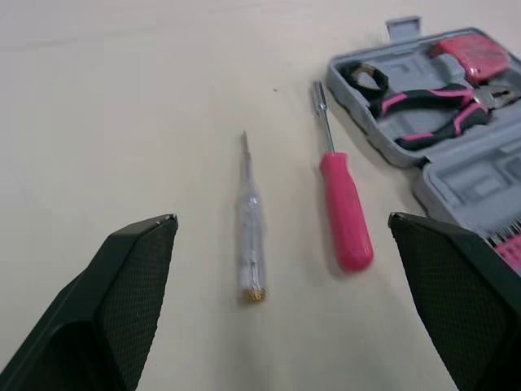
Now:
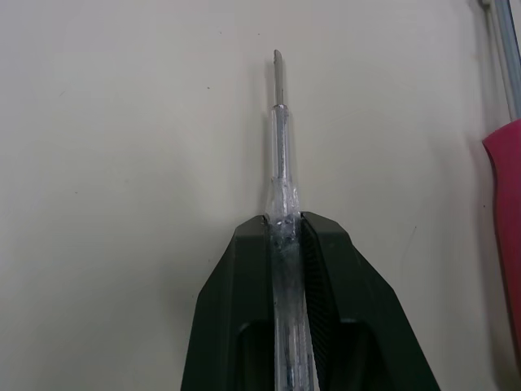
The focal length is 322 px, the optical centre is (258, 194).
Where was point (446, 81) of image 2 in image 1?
[307, 155]
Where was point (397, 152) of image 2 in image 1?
[287, 187]
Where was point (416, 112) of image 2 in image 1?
[294, 169]
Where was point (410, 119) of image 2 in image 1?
[292, 173]
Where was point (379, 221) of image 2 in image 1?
[282, 218]
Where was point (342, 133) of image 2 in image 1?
[259, 180]
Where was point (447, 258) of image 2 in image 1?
[318, 232]
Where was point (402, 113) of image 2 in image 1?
[288, 170]
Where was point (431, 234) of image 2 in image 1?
[309, 222]
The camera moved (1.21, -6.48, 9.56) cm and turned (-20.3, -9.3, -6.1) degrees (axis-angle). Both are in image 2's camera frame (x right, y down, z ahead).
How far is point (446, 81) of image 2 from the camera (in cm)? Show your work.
Match in image 1: (307, 155)
Lens distortion: small
Corrected for the turn = (307, 155) rotated by (20.3, 9.3, 6.1) degrees = (383, 34)
Parallax in x = 383 - 446 = -63 px
Pixels from centre = 383 - 258 = 125 px
Depth = (focal length × move right - pixels from centre × move ahead) / parallax = (322 × 1.21 - 125 × 9.56) / (-63) = (389.62 - 1195) / (-63) = -805.38 / (-63) = 12.8 cm
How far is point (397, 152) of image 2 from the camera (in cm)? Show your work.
Match in image 1: (287, 187)
Lens distortion: small
Corrected for the turn = (287, 187) rotated by (20.3, 9.3, 6.1) degrees = (353, 71)
Parallax in y = 71 - 152 = -81 px
Pixels from centre = 71 - 194 = -123 px
Depth = (focal length × move down - pixels from centre × move ahead) / parallax = (322 × (-6.48) - (-123) × 9.56) / (-81) = (-2086.56 - (-1175.88)) / (-81) = -910.68 / (-81) = 11.2 cm
